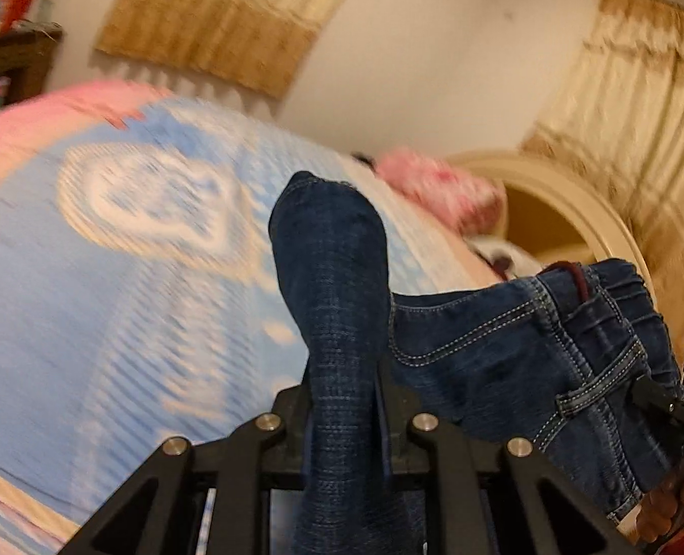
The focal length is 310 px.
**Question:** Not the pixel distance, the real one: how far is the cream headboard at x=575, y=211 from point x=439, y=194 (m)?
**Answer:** I'd say 0.642 m.

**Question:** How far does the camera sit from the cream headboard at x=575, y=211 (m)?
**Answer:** It's roughly 1.058 m from the lens.

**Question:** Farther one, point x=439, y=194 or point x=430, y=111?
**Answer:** The more distant is point x=430, y=111.

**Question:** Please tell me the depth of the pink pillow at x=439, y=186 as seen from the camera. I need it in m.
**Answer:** Roughly 1.244 m.

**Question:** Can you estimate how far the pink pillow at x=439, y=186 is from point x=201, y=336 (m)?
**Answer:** Roughly 1.219 m in a straight line.

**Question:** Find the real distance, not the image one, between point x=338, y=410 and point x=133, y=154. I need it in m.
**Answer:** Estimated: 0.562 m.

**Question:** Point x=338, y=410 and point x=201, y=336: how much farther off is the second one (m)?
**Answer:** Point x=201, y=336 is farther by 0.145 m.

